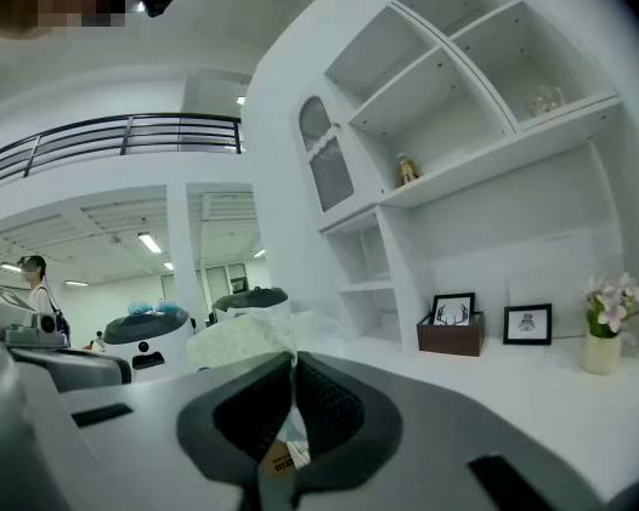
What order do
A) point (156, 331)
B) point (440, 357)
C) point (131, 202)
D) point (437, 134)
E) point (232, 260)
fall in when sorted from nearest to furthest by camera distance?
1. point (440, 357)
2. point (437, 134)
3. point (156, 331)
4. point (131, 202)
5. point (232, 260)

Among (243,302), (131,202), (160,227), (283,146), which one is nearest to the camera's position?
(243,302)

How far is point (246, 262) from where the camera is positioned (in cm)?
440.1

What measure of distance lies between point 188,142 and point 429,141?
2876 millimetres

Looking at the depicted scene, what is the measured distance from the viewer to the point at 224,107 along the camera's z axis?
2.206 m

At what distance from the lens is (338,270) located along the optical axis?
0.765m

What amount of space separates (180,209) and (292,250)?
4.310ft

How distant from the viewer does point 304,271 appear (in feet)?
4.585

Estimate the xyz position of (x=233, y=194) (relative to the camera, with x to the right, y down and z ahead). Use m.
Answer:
(-1.271, -0.932, 2.522)

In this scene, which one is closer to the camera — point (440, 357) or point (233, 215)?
point (440, 357)

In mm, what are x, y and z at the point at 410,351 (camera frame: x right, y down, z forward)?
(295, 301, 521)

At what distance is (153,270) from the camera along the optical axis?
3430 mm

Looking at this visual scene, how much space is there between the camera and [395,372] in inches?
18.55

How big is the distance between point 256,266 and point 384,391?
4759mm

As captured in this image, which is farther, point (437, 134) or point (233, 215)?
point (233, 215)

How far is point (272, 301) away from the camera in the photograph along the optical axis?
3.840 ft

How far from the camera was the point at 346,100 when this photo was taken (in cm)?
62.8

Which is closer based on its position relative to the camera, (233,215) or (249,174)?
(249,174)

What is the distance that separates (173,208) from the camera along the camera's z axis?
61.01 inches

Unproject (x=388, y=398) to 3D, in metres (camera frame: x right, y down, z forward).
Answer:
(0.030, 0.059, 0.062)

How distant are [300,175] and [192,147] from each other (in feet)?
6.666

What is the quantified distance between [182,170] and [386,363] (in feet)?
8.139

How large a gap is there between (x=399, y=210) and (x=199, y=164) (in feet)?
7.357
